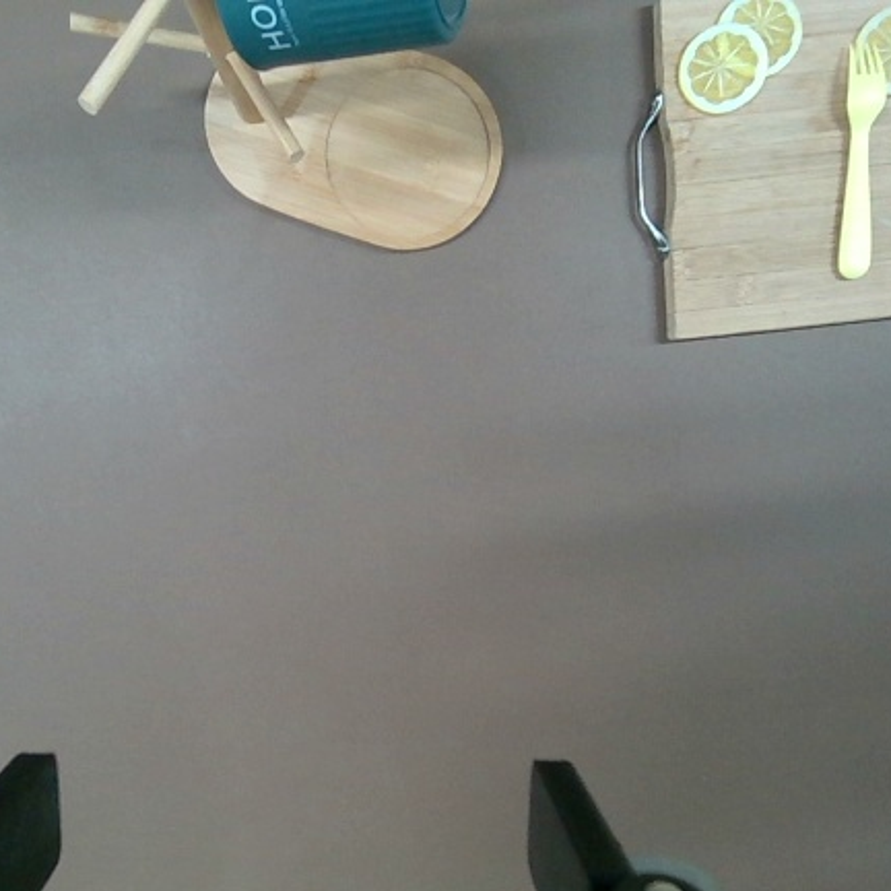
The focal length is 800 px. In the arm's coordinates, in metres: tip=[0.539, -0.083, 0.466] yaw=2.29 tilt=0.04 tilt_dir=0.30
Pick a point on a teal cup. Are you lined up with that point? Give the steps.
Teal cup: at (273, 31)
Going straight down, the gripper lands at: (344, 508)
Error right in the image: about -0.023 m
Error up in the image: about 0.247 m
Image right, in the arm's axes = (cos(yaw), sin(yaw)) = (cos(2.29), sin(2.29)) = (-0.659, 0.752)
Image up, in the arm's axes = (-sin(yaw), cos(yaw)) = (-0.752, -0.659)
Move = error right * image right + error up * image up = -0.023 * (-0.659, 0.752) + 0.247 * (-0.752, -0.659) = (-0.171, -0.180) m
Target = tip + move = (0.539, -0.083) + (-0.171, -0.180) = (0.368, -0.263) m
Length of the move = sqrt((-0.171)^2 + (-0.180)^2) = 0.248 m
Lined up (within 0.02 m)? 0.248 >= 0.02, so no
